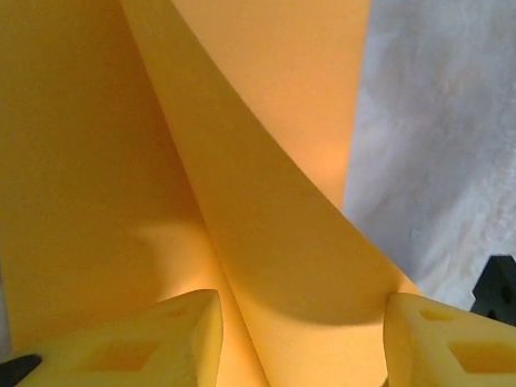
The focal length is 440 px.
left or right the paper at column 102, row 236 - Left.
